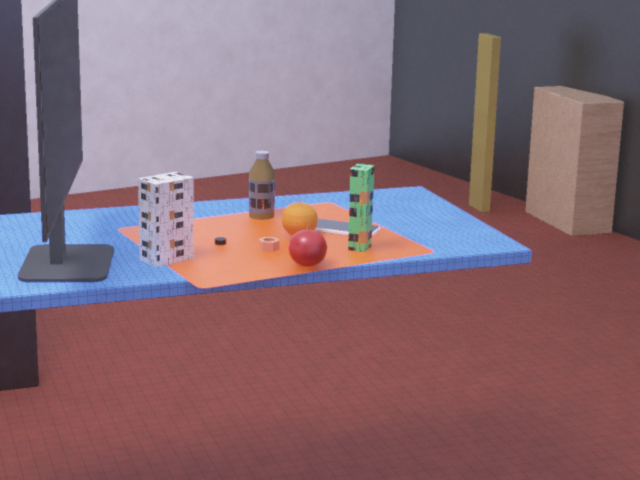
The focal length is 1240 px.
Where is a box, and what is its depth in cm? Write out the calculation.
Location: (166, 219)
Opposite edges: (165, 174), (167, 264)
Size in the image = sqrt((167 - 165)^2 + (264 - 174)^2) = 90 px
Actual size: about 17.9 cm
Depth = focal length * actual size / size in the image = 1240 * 17.9 / 90 = 246.6 cm
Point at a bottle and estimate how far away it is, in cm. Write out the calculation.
Location: (262, 188)
Opposite edges: (262, 151), (262, 219)
Size in the image = 219 - 151 = 68 px
Actual size: about 15.4 cm
Depth = focal length * actual size / size in the image = 1240 * 15.4 / 68 = 280.8 cm
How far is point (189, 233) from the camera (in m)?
2.487
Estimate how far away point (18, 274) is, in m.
2.359
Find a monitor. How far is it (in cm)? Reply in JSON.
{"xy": [59, 150], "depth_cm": 229.1}
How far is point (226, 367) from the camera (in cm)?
395.1
